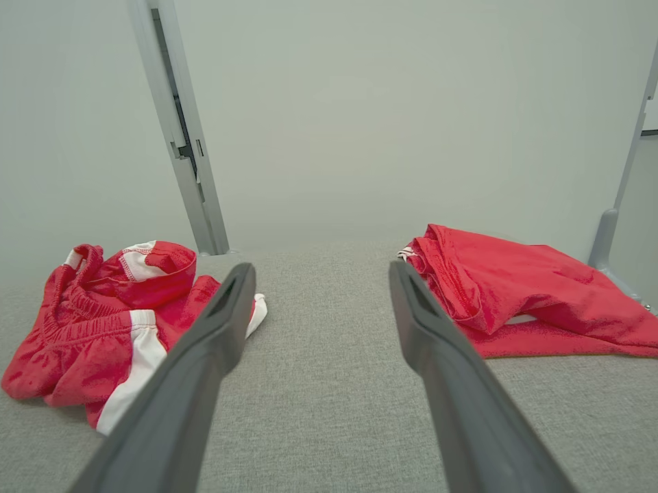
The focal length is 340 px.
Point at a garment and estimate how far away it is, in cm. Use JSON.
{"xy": [122, 341], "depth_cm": 25.2}
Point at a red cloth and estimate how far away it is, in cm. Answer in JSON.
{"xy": [497, 279], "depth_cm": 31.8}
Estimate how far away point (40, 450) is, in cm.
23.3
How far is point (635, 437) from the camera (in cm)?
20.8
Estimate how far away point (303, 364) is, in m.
0.28
